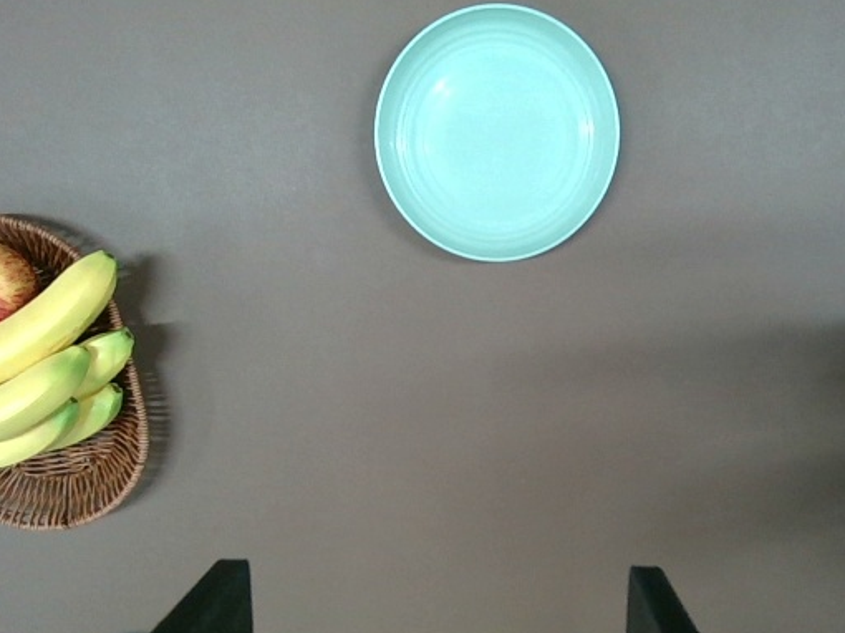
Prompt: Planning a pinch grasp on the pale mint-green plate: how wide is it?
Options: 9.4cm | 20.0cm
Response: 20.0cm

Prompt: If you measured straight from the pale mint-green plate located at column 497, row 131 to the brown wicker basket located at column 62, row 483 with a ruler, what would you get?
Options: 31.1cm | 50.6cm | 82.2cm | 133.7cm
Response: 50.6cm

